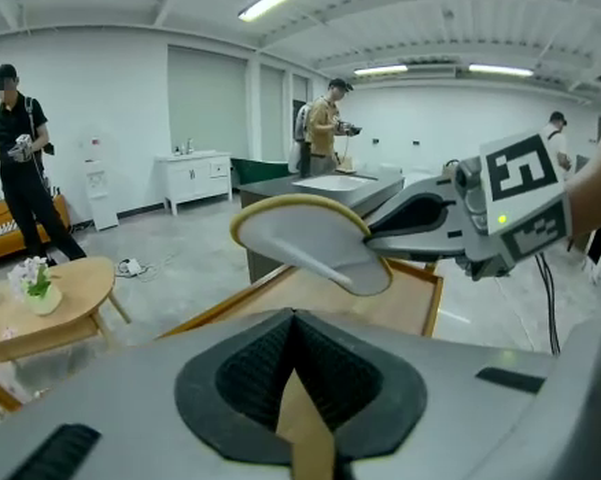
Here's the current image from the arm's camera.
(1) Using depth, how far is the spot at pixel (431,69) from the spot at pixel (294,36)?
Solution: About 3.0m
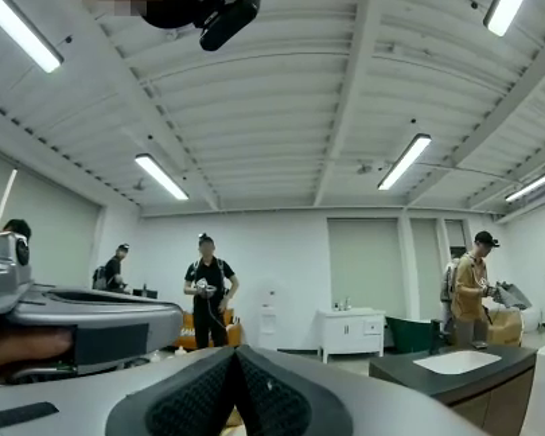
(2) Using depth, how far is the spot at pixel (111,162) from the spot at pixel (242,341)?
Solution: About 3.7m
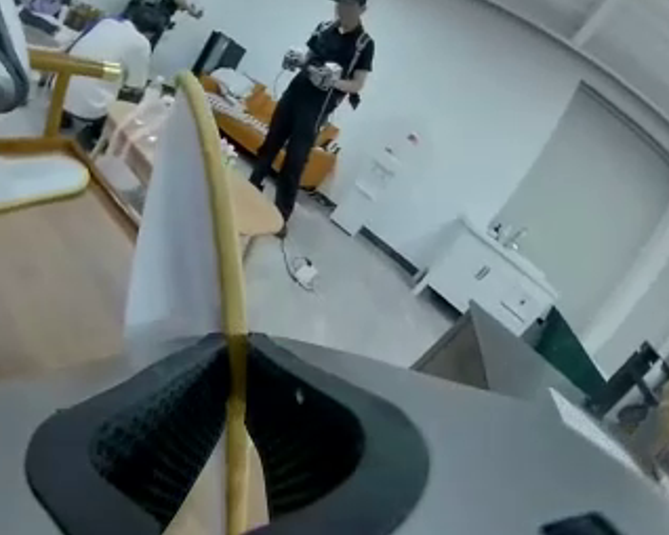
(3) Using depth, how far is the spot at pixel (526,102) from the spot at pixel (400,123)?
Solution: About 1.2m
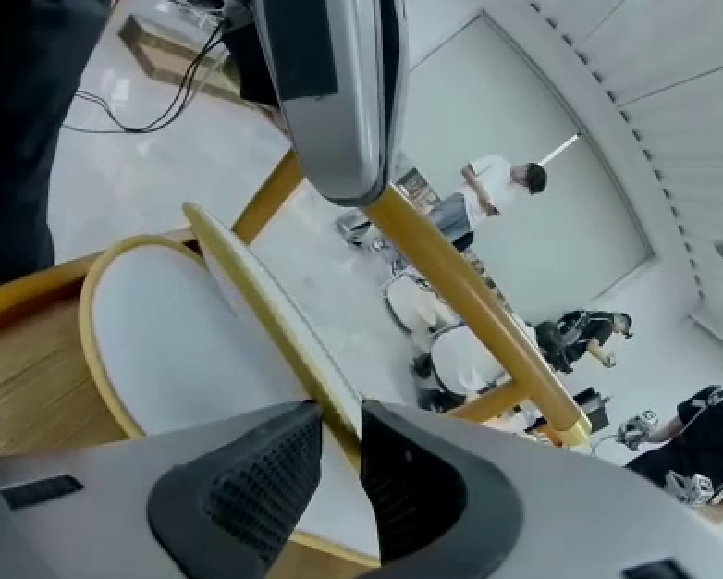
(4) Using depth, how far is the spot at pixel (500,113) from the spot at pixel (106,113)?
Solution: About 3.5m
